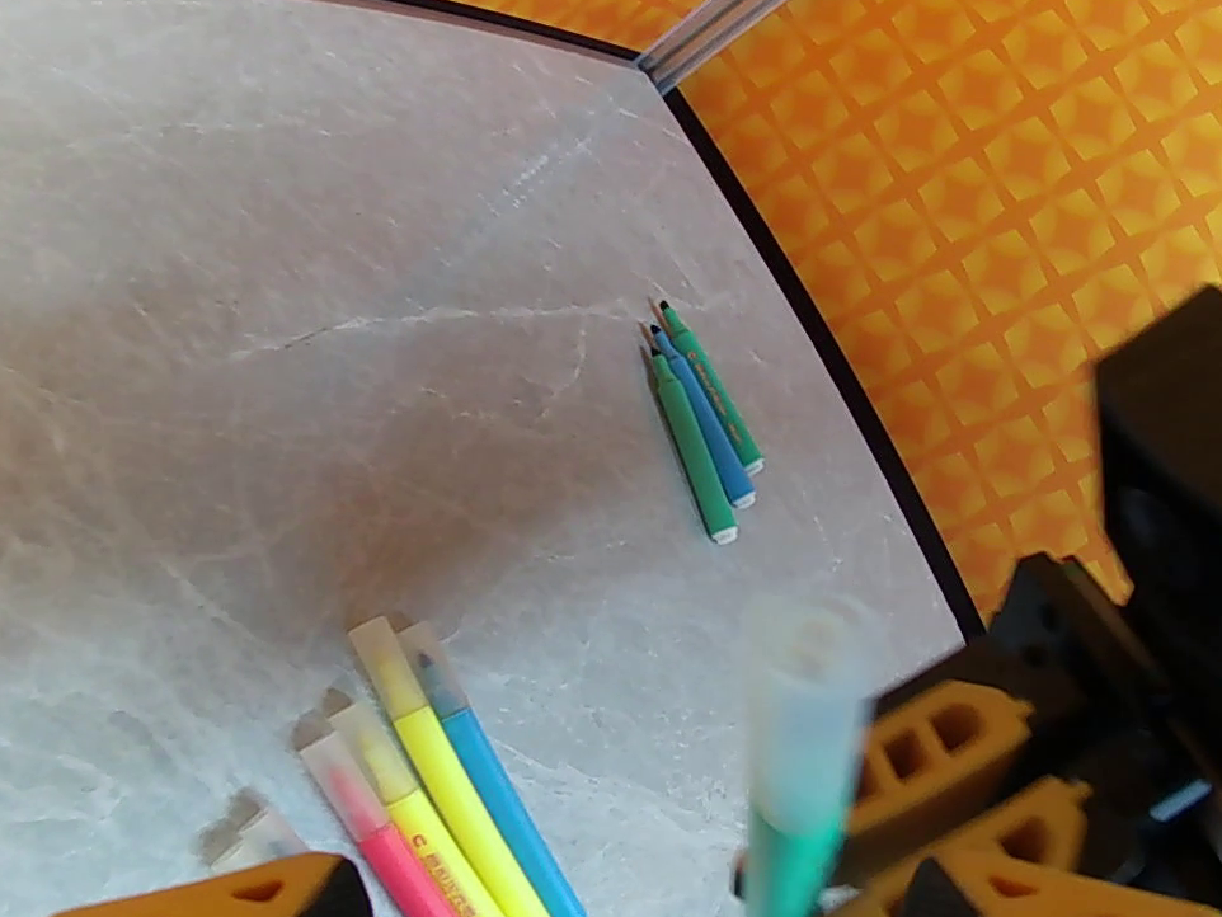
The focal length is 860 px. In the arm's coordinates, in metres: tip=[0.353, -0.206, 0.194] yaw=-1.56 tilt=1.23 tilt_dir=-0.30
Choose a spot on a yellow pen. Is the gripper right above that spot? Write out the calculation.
Yellow pen: pixel (380, 652)
Spot straight below the gripper: (161, 903)
Error right in the picture ≈ 0.063 m
Error up in the picture ≈ 0.103 m
Picture right, in the arm's axes = (cos(yaw), sin(yaw)) = (cos(-1.56), sin(-1.56)) = (0.011, -1.000)
Picture up, in the arm's axes = (-sin(yaw), cos(yaw)) = (1.000, 0.011)
Move = error right * picture right + error up * picture up = 0.063 * (0.011, -1.000) + 0.103 * (1.000, 0.011) = (0.104, -0.062) m
Target = tip + move = (0.353, -0.206) + (0.104, -0.062) = (0.457, -0.268) m
Length of the move = sqrt(0.104^2 + (-0.062)^2) = 0.121 m
Lined up (within 0.02 m)? 0.121 >= 0.02, so no
